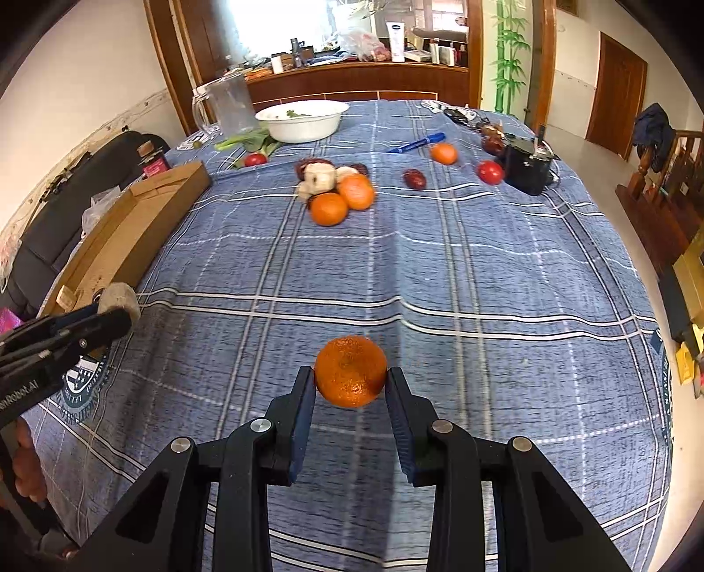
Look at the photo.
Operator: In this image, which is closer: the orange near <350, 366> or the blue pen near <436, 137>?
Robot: The orange
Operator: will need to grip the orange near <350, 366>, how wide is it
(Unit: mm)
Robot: Approximately 31 mm
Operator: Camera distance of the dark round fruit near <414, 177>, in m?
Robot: Approximately 0.257 m
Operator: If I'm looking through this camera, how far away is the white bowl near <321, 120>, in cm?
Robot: Approximately 33.2 cm
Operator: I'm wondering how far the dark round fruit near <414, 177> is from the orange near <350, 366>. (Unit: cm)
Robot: Approximately 22.6 cm
